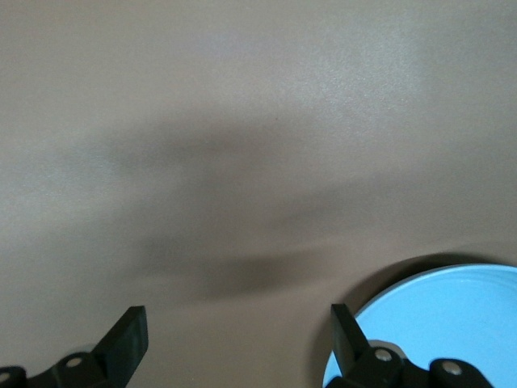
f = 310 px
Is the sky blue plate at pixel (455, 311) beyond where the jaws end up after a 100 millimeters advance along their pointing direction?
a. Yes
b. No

b.

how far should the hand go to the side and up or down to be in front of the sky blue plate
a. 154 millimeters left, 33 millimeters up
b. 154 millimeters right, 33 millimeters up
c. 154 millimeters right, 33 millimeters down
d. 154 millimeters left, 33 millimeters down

c.

